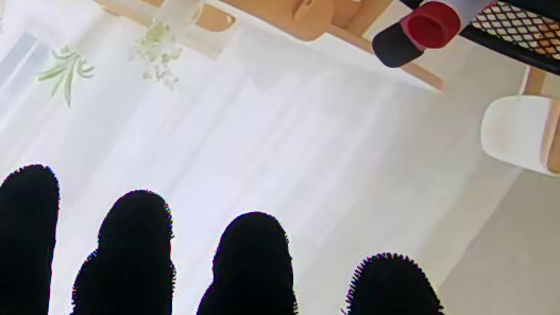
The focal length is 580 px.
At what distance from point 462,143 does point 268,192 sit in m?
0.133

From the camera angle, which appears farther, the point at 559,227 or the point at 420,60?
the point at 420,60

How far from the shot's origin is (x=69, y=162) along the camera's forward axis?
0.516 meters

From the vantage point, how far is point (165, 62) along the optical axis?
1.688 ft

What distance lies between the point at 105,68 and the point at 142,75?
0.159 feet

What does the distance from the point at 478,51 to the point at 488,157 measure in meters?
0.075

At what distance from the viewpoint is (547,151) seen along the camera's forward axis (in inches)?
16.55

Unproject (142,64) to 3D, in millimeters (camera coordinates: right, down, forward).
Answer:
(-124, -85, 523)

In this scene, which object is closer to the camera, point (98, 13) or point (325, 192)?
point (325, 192)

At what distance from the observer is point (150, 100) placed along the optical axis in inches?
19.94

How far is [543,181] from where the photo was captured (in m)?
0.417

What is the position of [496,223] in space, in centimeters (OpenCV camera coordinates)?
(12.6, 3.8, 41.6)

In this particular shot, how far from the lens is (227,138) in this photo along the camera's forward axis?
47.6cm

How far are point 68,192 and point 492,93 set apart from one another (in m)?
0.339

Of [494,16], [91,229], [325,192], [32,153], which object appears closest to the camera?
[494,16]

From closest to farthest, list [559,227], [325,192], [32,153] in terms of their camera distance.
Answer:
[559,227] → [325,192] → [32,153]

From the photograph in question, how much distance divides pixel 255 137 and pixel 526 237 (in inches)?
7.13

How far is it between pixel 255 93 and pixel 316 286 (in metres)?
0.152

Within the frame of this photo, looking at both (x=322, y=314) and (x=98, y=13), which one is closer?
(x=322, y=314)

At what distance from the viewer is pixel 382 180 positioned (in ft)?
1.442

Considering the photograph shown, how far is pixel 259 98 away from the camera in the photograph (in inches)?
18.79

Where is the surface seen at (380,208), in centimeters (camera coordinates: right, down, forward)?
(6.3, 3.2, 43.5)

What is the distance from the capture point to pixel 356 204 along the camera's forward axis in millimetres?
440
